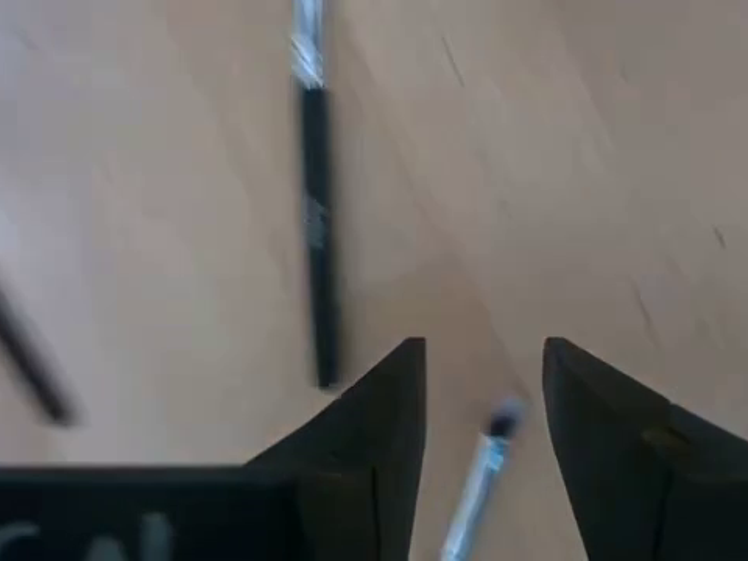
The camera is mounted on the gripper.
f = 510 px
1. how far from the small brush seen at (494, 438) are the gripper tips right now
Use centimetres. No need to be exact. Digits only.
4
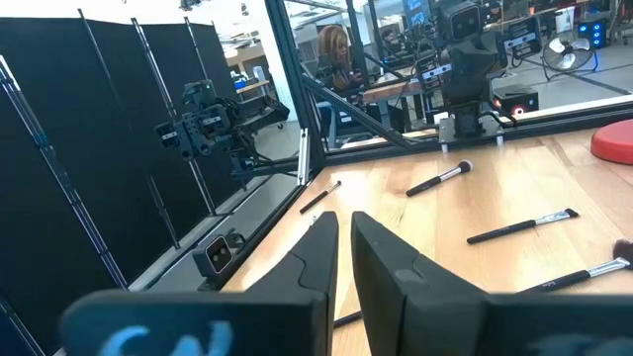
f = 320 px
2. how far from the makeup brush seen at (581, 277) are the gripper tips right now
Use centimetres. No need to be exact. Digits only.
31
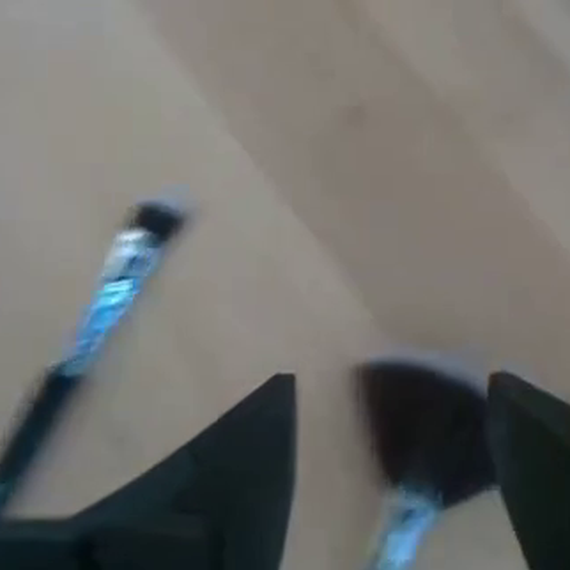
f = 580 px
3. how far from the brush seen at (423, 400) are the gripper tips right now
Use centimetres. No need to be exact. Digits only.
5
